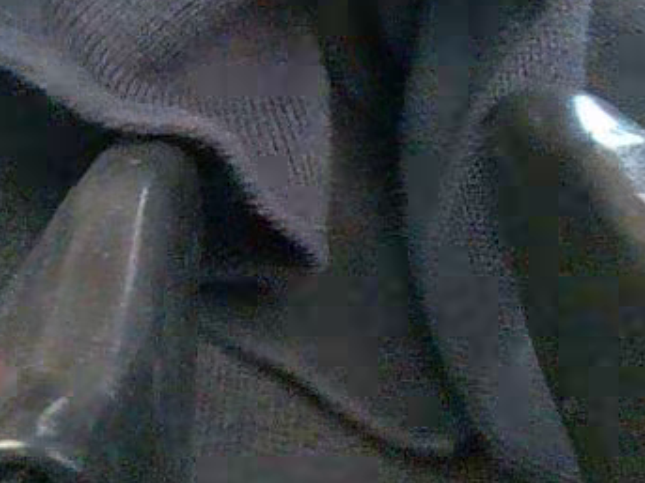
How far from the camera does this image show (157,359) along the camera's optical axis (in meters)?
0.06

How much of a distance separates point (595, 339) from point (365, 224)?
0.182 ft

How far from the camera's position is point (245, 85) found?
10.5 centimetres

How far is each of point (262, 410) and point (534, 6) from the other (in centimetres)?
6.6

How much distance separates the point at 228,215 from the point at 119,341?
44mm

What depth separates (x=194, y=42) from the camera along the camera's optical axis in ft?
0.31

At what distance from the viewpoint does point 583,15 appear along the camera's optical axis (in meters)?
0.10

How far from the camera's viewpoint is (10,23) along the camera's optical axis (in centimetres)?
7.8

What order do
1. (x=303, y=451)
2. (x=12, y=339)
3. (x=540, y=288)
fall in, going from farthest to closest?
(x=303, y=451)
(x=540, y=288)
(x=12, y=339)

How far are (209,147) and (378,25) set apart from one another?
4.4cm

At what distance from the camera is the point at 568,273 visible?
77 millimetres

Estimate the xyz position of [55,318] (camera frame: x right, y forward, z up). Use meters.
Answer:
(-0.022, 0.062, -0.006)

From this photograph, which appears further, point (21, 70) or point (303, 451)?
point (303, 451)

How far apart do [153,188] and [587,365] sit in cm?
4.5

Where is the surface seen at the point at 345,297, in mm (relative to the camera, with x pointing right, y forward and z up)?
(3, 117, -8)

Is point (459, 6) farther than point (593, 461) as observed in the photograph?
Yes

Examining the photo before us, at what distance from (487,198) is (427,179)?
0.01 m

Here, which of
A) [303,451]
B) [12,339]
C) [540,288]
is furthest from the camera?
[303,451]

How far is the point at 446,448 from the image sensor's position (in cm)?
11.0

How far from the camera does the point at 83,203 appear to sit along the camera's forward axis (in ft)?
0.24

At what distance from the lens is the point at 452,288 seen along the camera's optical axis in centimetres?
10.8

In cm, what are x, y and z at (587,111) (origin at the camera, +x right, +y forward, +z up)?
(2.8, 8.2, 1.4)

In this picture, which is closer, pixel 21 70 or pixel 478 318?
pixel 21 70
